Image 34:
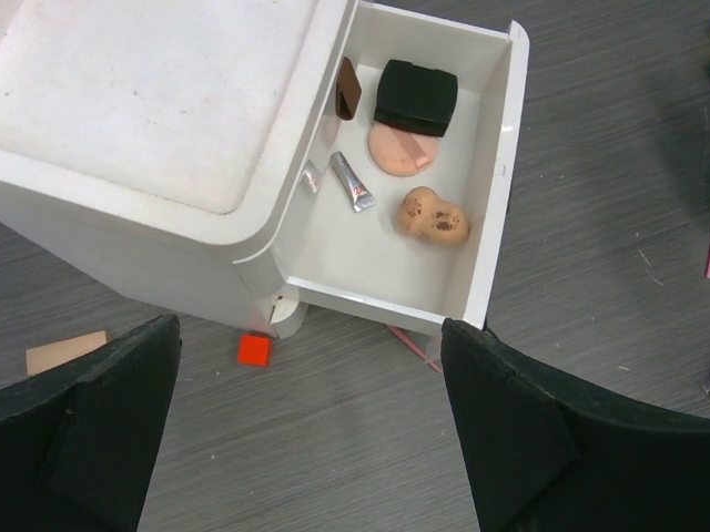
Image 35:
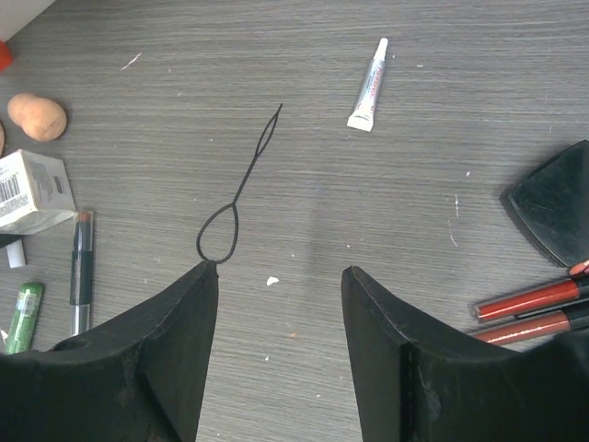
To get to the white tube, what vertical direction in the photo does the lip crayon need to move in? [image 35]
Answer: up
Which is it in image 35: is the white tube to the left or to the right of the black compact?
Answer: left
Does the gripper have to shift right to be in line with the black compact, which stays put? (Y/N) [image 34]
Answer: Y
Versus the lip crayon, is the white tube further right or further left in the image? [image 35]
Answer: left
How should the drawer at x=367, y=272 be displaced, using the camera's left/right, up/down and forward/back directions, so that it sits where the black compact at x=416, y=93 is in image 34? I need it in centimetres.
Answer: right 4.2 / up 14.8 / forward 1.5
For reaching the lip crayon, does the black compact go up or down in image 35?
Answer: down
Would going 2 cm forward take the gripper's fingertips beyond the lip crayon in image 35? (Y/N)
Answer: N
